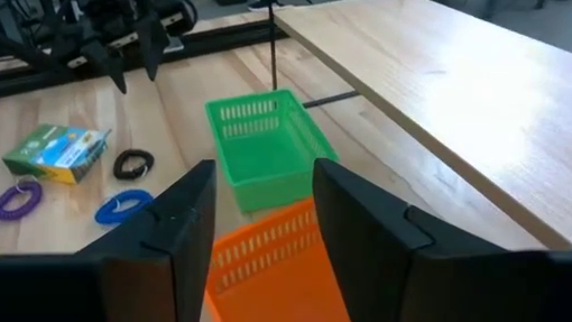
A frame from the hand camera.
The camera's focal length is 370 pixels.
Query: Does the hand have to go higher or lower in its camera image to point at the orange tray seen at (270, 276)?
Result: down
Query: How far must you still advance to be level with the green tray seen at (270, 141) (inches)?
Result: approximately 13.2 inches
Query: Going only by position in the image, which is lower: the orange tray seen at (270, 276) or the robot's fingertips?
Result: the orange tray seen at (270, 276)
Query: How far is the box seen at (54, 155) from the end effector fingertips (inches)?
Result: approximately 15.8 inches
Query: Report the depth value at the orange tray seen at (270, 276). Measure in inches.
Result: approximately 12.4 inches
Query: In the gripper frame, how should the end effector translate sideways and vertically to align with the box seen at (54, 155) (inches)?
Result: left: 9.1 inches; down: 5.4 inches
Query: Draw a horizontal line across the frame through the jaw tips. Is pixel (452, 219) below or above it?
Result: below
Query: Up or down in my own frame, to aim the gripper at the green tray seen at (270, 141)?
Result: down
